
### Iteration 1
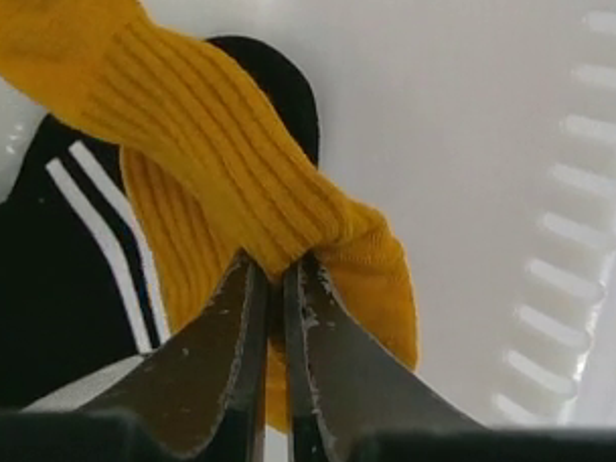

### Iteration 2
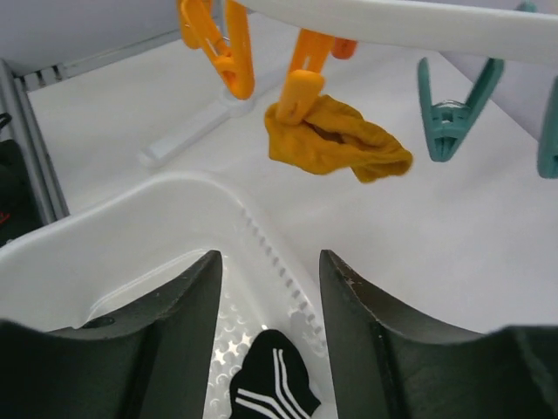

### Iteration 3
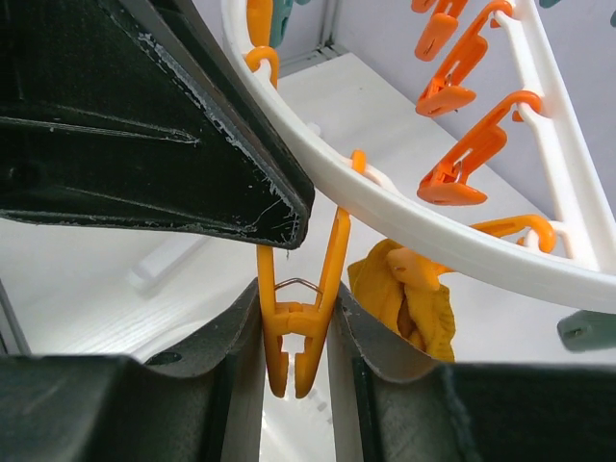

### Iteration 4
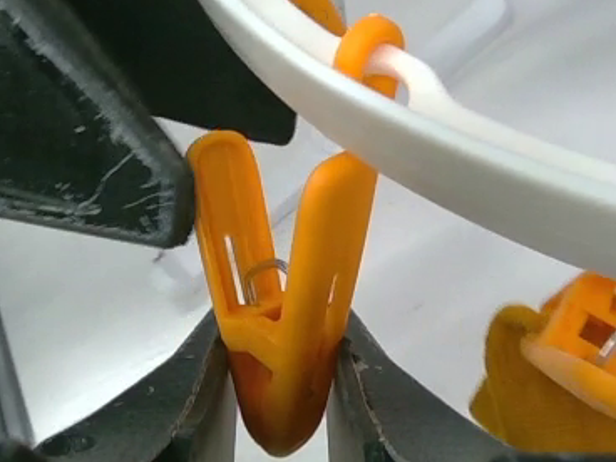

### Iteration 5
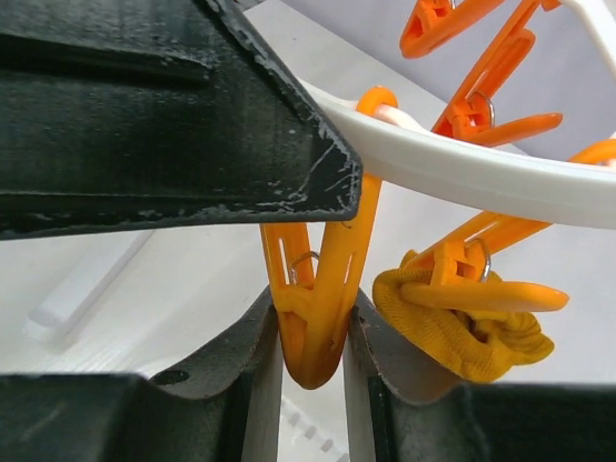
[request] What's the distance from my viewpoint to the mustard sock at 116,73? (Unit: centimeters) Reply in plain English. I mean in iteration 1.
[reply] Approximately 13.9 cm.
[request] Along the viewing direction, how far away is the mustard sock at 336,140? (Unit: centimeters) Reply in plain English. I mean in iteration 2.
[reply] Around 19.9 cm.
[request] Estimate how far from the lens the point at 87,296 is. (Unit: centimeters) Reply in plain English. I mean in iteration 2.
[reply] Somewhere near 41.2 cm.
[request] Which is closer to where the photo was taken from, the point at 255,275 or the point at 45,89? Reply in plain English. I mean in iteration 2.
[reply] The point at 255,275.
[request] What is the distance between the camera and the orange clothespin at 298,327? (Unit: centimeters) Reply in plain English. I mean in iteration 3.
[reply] Its depth is about 11.4 cm.
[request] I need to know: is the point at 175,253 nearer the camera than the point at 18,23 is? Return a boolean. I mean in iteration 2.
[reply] true
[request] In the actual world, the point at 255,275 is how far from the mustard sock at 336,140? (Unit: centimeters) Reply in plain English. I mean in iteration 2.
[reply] Looks like 26.6 cm.
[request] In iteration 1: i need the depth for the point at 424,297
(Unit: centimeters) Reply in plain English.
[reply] 23.2 cm, roughly.
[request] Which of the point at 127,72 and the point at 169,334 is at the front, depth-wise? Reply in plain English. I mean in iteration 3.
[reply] Pretty sure it's the point at 127,72.
